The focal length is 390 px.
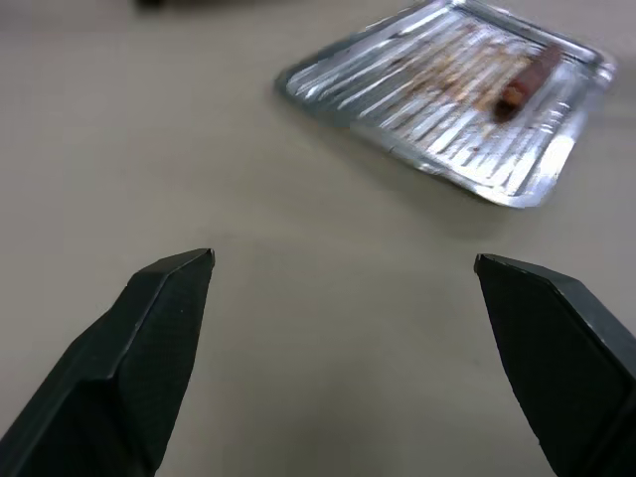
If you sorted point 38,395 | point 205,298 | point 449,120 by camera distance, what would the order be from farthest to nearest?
point 449,120, point 205,298, point 38,395

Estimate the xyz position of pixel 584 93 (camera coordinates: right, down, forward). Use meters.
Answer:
(0.196, -0.108, 0.285)

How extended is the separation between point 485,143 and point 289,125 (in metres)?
0.11

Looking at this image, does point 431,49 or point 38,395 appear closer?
point 38,395

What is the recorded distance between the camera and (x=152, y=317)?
0.215ft

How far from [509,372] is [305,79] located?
0.680 feet

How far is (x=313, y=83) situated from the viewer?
0.24 metres

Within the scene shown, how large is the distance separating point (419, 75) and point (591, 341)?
24.2cm

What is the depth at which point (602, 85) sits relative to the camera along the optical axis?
29.6 centimetres

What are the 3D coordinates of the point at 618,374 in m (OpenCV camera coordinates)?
(0.044, 0.020, 0.057)

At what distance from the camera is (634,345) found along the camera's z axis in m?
0.06

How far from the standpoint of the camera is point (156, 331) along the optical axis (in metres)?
0.07

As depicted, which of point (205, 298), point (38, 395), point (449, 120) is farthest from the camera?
point (449, 120)

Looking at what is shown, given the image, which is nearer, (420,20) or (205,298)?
(205,298)

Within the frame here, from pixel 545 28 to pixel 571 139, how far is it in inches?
6.58

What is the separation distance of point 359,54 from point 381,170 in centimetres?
11.5

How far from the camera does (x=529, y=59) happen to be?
306 millimetres

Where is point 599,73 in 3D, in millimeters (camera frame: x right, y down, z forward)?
(224, -133, 308)

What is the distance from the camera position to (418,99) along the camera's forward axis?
247 mm

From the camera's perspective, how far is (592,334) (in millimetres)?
62

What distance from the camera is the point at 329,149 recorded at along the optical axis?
20.3 centimetres

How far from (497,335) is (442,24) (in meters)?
0.31

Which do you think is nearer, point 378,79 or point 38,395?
point 38,395
